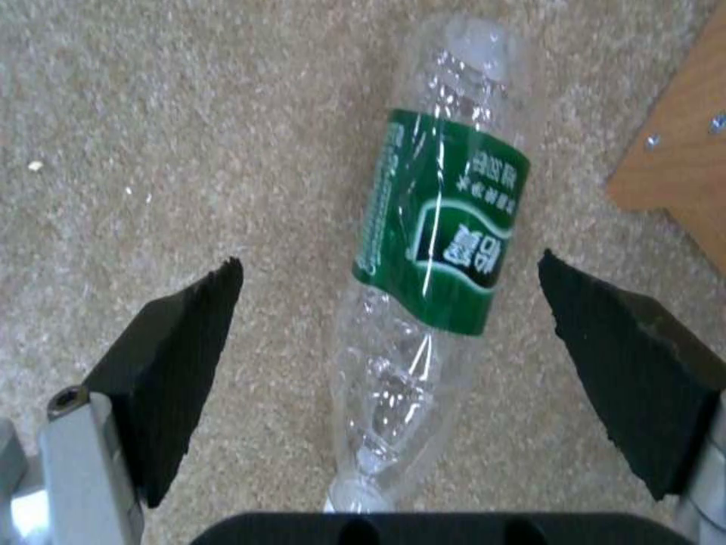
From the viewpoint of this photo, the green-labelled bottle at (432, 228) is 136 millimeters away.
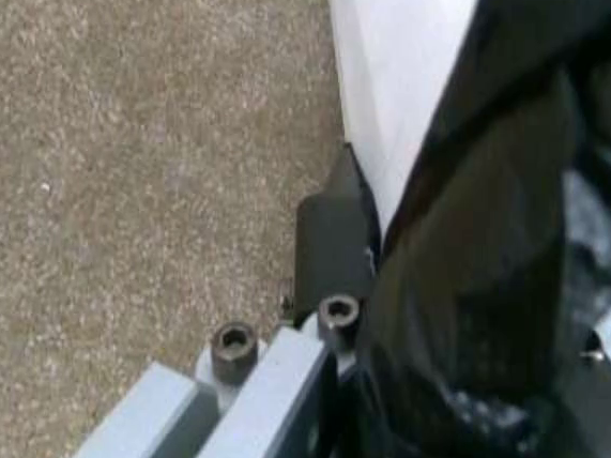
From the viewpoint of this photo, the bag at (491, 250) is 57 millimeters away.
